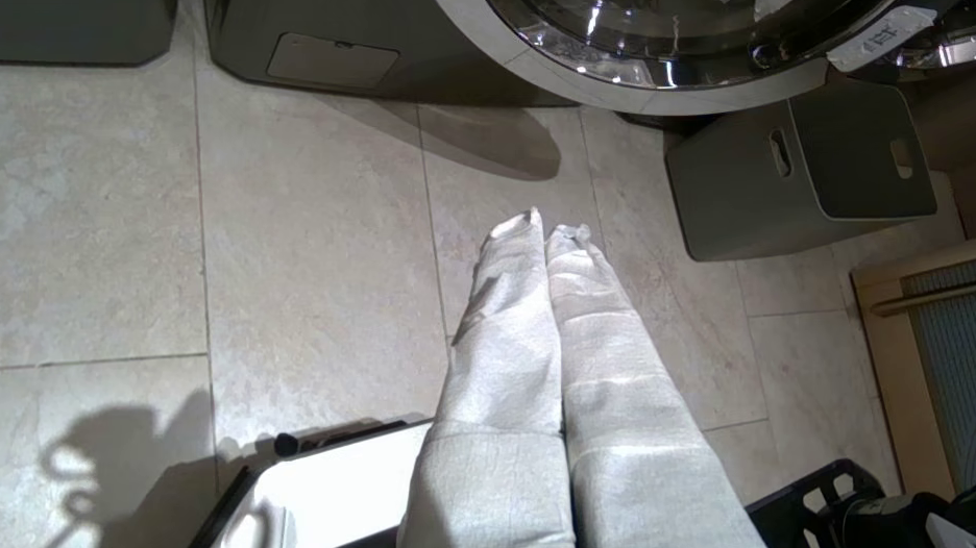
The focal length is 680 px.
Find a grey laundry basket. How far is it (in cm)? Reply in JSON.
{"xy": [787, 177], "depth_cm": 112.6}
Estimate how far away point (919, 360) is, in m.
1.448
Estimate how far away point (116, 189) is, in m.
0.878
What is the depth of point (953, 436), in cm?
139.0
